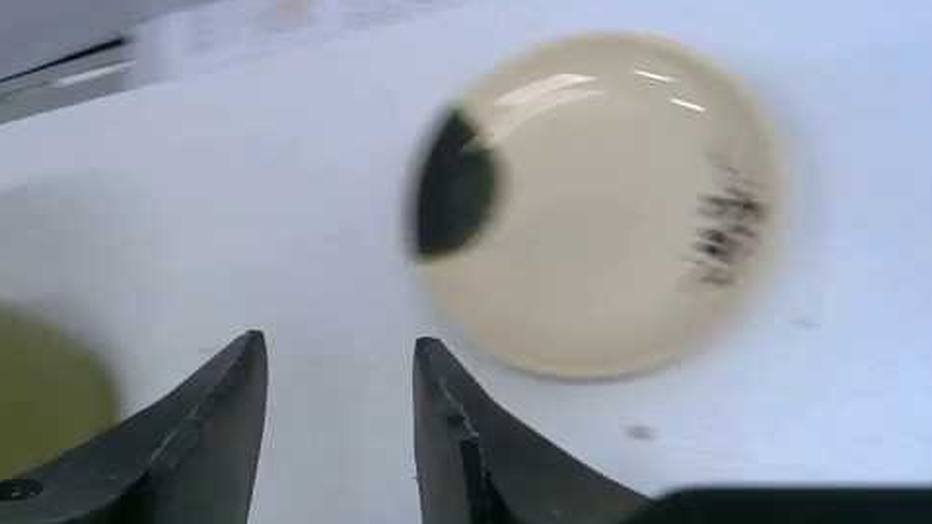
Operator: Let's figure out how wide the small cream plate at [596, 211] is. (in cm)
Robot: 14.8
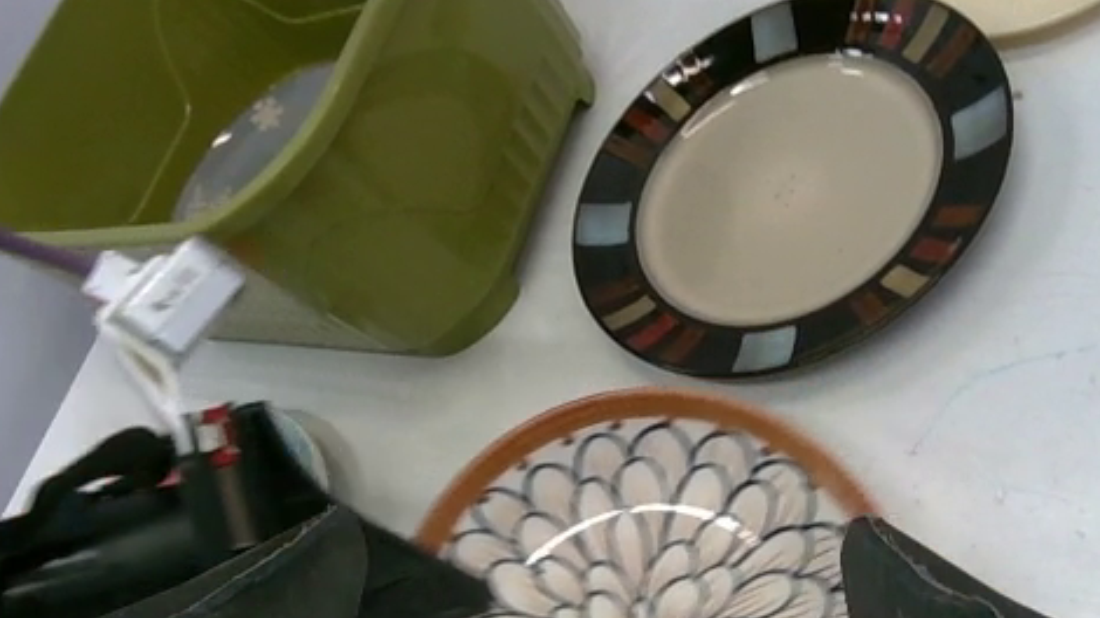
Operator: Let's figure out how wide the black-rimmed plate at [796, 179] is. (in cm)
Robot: 21.7
